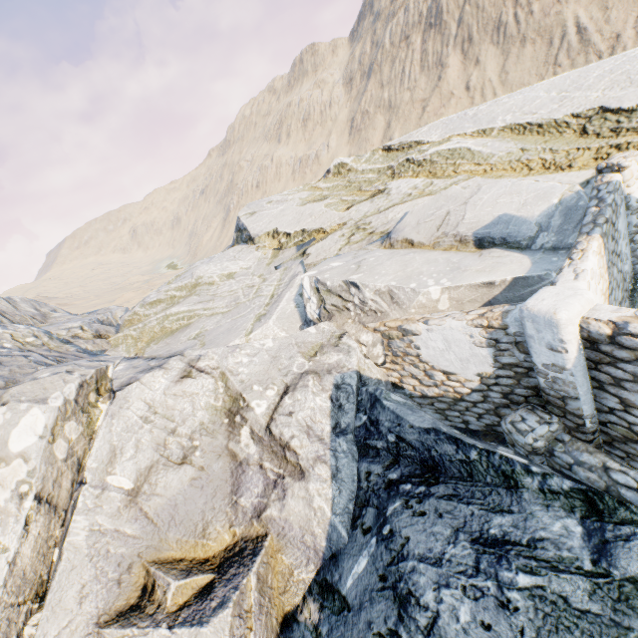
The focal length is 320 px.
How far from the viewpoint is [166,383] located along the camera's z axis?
6.29 metres

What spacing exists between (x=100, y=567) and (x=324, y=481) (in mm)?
3864

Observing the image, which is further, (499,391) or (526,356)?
(499,391)

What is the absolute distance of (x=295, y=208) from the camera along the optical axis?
48.3 feet

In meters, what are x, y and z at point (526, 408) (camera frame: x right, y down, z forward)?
(3.67, 1.58, 5.63)

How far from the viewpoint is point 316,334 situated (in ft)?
23.5

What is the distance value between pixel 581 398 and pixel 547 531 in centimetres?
213

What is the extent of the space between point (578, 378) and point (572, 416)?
0.88 metres

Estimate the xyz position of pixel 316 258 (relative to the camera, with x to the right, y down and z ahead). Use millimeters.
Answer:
(-93, -2253, 11914)

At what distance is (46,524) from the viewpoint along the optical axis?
5703 mm

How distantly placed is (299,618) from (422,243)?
8272mm

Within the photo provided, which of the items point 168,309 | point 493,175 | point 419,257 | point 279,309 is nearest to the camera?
point 419,257

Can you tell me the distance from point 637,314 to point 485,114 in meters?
12.9

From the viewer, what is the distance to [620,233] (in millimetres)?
7215

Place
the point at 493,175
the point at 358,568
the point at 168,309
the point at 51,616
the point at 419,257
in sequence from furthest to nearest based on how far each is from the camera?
the point at 168,309, the point at 493,175, the point at 419,257, the point at 51,616, the point at 358,568

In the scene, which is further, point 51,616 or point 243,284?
point 243,284

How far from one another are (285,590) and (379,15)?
88.6 meters

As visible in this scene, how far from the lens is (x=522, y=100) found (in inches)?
507

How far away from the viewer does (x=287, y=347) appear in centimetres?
690

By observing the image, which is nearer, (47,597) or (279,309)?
(47,597)

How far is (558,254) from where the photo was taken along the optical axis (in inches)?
277

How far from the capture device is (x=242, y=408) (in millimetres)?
6066

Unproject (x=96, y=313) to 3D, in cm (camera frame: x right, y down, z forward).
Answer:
(-1534, -38, 2197)
